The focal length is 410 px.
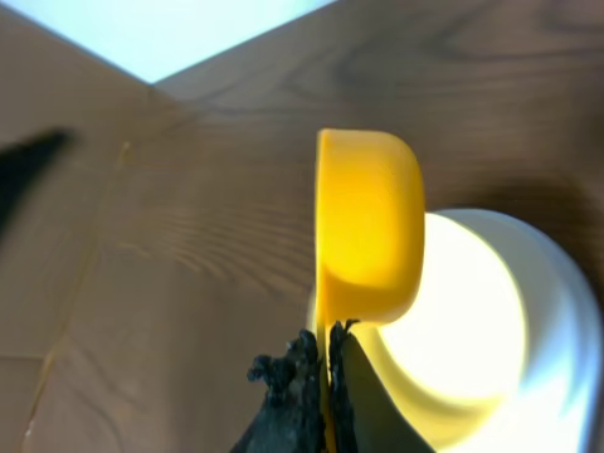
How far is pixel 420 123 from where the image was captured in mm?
335

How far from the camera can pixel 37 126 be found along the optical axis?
772 mm

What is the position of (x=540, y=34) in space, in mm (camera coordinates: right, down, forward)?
(170, -137, 283)

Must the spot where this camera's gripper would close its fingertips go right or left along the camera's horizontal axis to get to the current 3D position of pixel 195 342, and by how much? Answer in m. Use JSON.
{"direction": "left", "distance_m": 0.125}

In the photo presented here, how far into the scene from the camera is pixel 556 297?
197mm

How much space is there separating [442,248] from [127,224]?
647 millimetres

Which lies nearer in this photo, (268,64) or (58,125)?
(268,64)

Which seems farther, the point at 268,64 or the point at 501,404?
the point at 268,64

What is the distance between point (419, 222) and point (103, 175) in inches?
34.24

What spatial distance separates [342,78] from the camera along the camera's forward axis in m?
0.425

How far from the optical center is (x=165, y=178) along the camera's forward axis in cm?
67.8

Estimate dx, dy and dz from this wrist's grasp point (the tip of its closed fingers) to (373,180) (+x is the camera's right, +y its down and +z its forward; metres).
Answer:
(0.016, -0.046, 0.008)

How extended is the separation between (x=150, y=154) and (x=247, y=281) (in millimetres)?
433

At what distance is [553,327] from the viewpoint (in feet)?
0.636

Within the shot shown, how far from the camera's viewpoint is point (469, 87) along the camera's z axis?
0.312 metres

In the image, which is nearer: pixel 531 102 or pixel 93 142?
pixel 531 102

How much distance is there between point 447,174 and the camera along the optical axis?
304mm

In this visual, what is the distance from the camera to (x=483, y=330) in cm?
20.5

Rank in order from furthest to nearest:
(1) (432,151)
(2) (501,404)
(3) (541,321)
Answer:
(1) (432,151) → (3) (541,321) → (2) (501,404)

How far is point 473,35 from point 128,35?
2.000 ft

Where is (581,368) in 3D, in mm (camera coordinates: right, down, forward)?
(134, 68, 191)

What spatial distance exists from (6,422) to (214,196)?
0.643 m

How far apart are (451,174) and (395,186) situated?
0.219 metres

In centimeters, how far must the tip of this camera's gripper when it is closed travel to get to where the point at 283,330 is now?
29.2

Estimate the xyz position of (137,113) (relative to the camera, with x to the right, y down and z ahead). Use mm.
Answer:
(-351, -241, 879)

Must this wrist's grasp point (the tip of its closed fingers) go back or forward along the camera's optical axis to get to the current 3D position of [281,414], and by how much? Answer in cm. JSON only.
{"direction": "back", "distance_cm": 2.9}

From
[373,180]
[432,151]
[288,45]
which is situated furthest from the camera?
[288,45]
